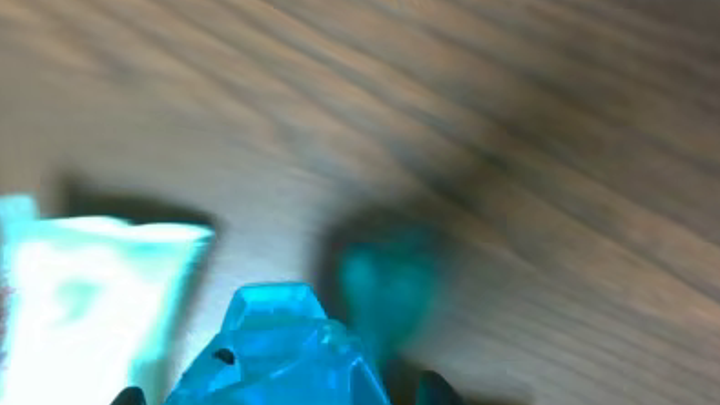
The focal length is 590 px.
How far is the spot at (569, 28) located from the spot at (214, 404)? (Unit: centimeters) 17.5 cm
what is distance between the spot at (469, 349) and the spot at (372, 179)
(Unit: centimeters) 6.8 cm
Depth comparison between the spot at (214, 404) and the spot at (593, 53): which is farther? the spot at (593, 53)
